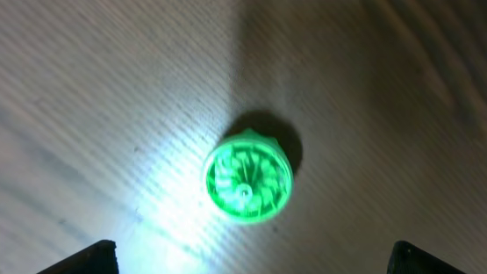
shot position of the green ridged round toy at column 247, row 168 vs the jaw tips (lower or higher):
higher
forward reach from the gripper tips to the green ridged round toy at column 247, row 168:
2.7 in
